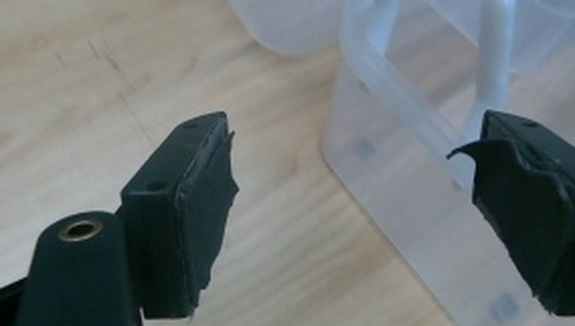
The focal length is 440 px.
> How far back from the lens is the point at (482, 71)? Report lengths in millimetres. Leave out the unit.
150
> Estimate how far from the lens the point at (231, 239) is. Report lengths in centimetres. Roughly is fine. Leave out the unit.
24
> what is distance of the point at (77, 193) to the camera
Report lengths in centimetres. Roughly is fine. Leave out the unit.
24
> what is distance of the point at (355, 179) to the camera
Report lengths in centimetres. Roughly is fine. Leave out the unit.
25
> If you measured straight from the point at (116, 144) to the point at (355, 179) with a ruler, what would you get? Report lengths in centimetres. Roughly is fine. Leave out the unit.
14
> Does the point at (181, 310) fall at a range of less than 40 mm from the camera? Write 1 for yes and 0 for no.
0
